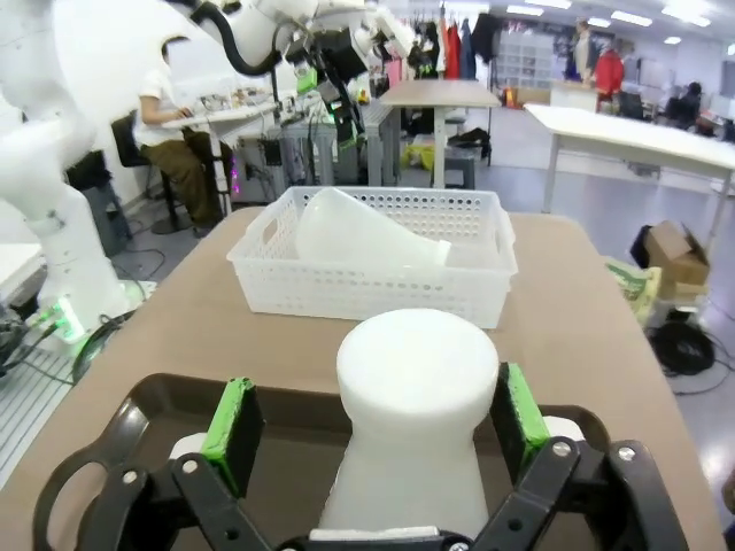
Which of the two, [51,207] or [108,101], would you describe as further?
[108,101]

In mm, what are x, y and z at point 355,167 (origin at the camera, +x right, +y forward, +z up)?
(-87, 2668, 784)

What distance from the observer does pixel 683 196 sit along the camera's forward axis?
3.31 metres

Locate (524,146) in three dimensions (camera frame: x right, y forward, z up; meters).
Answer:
(1.841, 4.508, 1.654)

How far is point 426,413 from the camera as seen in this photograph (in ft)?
0.34

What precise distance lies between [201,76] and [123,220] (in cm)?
111.0

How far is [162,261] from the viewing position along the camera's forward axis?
2345mm

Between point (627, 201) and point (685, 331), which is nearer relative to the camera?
point (685, 331)

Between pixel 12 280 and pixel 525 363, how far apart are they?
1.00 meters

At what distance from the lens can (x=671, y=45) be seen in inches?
155.63

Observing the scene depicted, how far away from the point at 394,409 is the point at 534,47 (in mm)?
6088

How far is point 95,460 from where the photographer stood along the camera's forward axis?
25.6 cm

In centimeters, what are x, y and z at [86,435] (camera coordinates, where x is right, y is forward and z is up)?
(-25.7, 30.1, -13.6)

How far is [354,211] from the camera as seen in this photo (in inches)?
18.52

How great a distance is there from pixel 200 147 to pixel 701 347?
9.722 feet

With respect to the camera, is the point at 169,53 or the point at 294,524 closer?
the point at 294,524

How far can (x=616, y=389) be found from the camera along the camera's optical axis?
325 mm

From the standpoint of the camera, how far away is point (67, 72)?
6.664ft

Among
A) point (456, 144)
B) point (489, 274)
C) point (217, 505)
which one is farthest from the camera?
point (456, 144)

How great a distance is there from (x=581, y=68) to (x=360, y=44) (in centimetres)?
565.3

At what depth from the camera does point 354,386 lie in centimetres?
11.2

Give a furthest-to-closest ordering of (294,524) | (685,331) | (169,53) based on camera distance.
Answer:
(169,53) → (685,331) → (294,524)

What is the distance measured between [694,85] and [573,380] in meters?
5.93
